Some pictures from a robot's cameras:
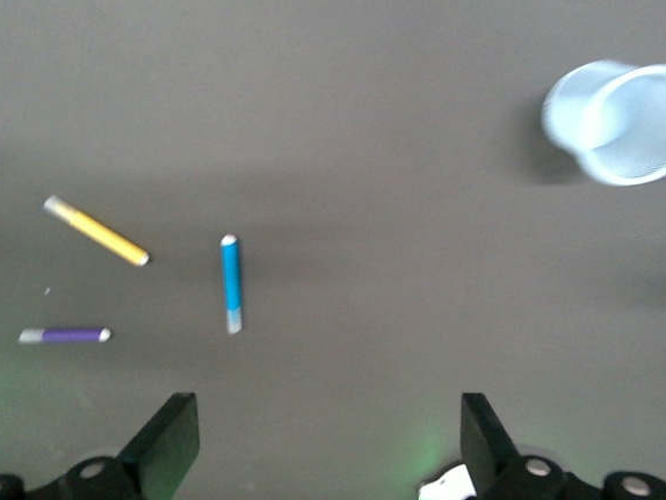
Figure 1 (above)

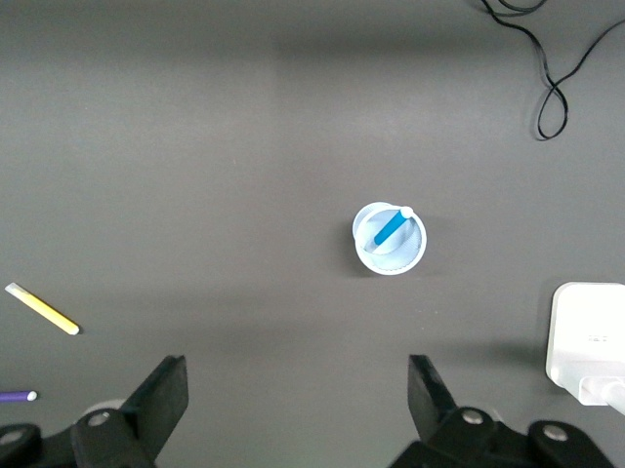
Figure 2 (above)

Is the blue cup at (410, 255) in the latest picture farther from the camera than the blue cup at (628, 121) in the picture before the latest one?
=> Yes
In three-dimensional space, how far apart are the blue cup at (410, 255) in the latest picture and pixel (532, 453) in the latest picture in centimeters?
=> 41.9 cm
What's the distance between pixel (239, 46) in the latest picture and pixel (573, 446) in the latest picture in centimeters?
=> 58.9 cm
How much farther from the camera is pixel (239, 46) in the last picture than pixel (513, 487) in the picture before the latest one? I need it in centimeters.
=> 45.2 cm
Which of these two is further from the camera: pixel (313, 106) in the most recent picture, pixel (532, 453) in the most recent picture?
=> Pixel (313, 106) in the most recent picture
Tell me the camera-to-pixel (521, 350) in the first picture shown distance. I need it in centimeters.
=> 54.5 cm
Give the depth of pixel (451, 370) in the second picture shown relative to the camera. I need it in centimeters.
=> 60.7 cm
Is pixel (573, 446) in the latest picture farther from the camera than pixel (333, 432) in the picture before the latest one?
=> No
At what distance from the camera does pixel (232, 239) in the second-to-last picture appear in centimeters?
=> 52.8 cm
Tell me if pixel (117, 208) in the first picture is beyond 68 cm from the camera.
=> No
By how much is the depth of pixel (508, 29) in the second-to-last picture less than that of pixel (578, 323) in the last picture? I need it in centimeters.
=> 17.1 cm
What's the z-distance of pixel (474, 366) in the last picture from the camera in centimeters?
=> 60.5 cm
